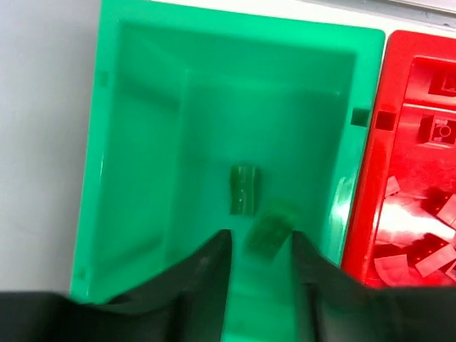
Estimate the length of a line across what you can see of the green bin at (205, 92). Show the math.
Real size ≈ 11.6 cm
Edges: (86, 167), (350, 200)
Size in the image = √((350 - 86)² + (200 - 167)²) = 266 px
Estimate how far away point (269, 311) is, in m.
0.212
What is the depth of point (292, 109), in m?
0.208
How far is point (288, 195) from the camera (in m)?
0.213
